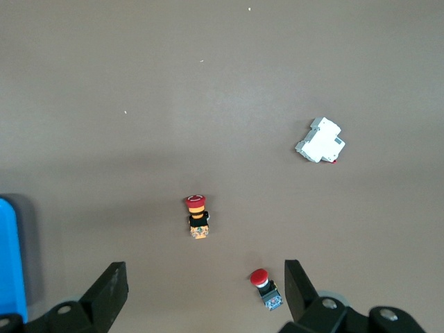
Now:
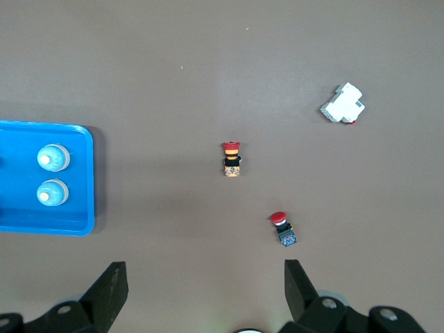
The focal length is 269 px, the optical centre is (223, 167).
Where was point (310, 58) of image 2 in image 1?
[278, 91]
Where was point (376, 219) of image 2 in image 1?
[367, 263]
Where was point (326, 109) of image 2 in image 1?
[302, 149]
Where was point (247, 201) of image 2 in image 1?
[221, 262]
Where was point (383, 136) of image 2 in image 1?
[367, 171]
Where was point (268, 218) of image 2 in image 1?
[248, 278]
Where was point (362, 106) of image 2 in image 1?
[342, 143]
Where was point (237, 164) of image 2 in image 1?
[205, 223]
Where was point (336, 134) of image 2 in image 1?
[316, 175]
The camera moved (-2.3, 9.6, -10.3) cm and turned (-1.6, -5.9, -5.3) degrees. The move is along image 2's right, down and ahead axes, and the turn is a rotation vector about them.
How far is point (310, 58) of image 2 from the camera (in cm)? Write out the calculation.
Same point in image 1: (278, 91)
Lens distortion: small
With the camera's turn undone = (278, 91) rotated by (1.6, 5.9, 5.3) degrees = (316, 87)
Shift in y = 87 − 58 = 29 px
Pixels from centre = 87 − 167 = -80 px
Depth = (focal length × move down − pixels from centre × move ahead) ÷ shift = (269 × 9.6 − (-80) × (-10.3)) ÷ 29 = (2582.4 − 824) ÷ 29 = 1758.4 ÷ 29 = 60.6 cm
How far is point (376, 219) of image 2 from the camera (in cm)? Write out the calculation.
Same point in image 1: (367, 263)
Lens distortion: small
With the camera's turn undone = (367, 263) rotated by (1.6, 5.9, 5.3) degrees = (393, 275)
Shift in y = 275 − 219 = 56 px
Pixels from centre = 275 − 167 = 108 px
Depth = (focal length × move down − pixels from centre × move ahead) ÷ shift = (269 × 9.6 − 108 × (-10.3)) ÷ 56 = (2582.4 − (-1112.4)) ÷ 56 = 3694.8 ÷ 56 = 66.0 cm
